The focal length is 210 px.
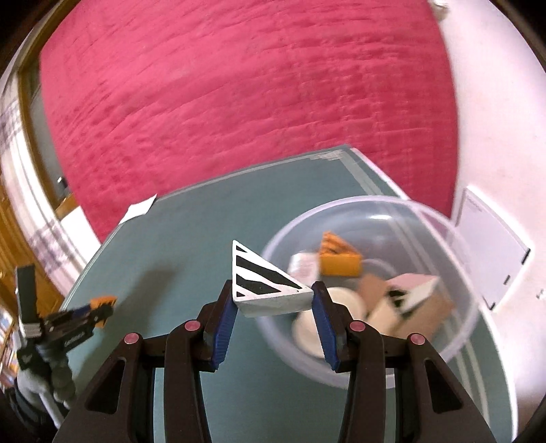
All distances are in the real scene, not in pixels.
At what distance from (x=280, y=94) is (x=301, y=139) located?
0.485ft

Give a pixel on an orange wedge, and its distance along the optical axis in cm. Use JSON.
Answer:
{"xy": [338, 259], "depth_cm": 19.9}

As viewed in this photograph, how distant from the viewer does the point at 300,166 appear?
491 millimetres

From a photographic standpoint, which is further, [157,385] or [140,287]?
[140,287]

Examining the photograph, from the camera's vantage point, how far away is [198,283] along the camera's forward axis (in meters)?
0.27

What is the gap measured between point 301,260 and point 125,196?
2.597 ft

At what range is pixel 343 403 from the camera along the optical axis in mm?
112

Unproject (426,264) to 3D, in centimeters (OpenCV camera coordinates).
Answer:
(16.6, 3.6, 18.3)

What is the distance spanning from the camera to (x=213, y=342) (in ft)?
0.22

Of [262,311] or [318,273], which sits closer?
[262,311]

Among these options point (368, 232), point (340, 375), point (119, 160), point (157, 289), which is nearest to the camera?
point (340, 375)

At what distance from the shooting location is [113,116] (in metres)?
0.51

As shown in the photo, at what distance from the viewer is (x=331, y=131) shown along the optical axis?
1.830 ft

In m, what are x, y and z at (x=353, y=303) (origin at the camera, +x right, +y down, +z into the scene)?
(0.066, 0.060, 0.158)

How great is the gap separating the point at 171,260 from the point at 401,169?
71.2 centimetres

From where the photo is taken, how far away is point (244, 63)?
1.465 ft

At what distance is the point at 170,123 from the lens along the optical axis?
0.55 meters

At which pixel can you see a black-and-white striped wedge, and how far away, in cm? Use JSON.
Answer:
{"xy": [266, 286], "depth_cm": 10.5}

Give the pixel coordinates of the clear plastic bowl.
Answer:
(454,239)

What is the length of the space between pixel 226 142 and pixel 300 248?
479 millimetres
